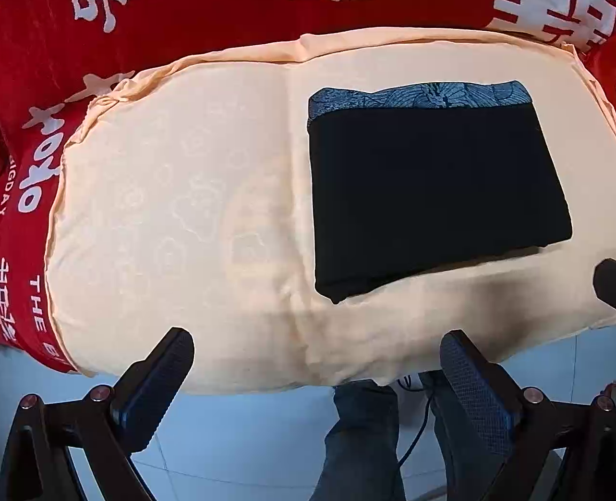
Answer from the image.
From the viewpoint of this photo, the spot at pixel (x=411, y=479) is 71.0 cm away.
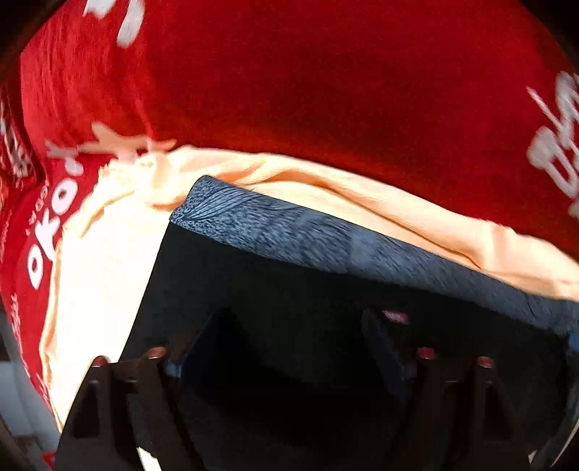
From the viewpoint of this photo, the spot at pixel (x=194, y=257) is 14.4 cm away.
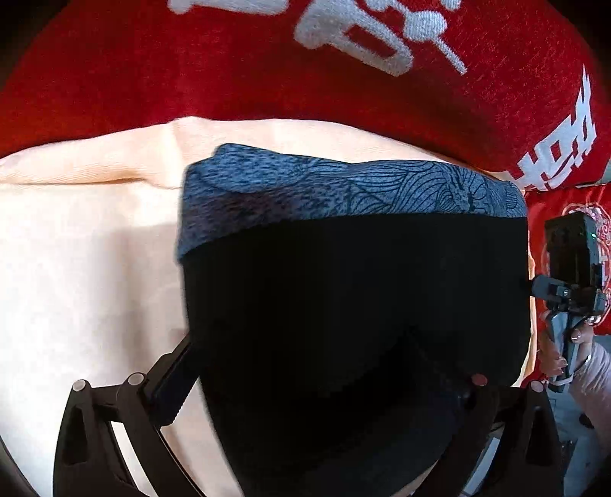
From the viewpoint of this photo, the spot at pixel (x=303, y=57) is 9.0 cm away.
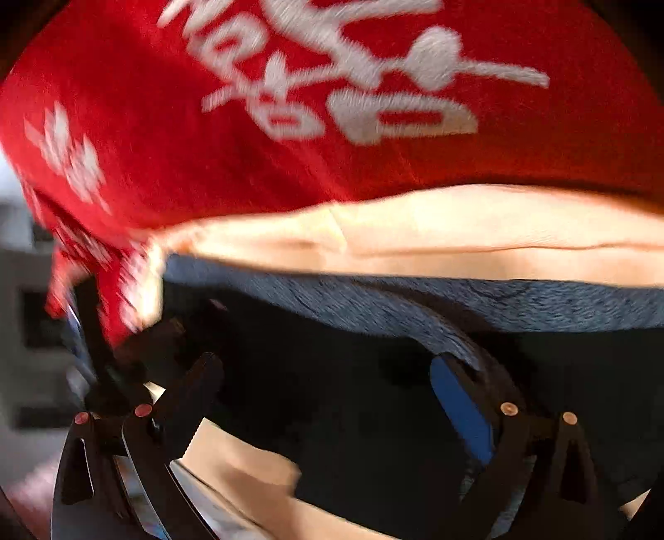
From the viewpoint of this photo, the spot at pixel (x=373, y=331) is 17.7 cm away.
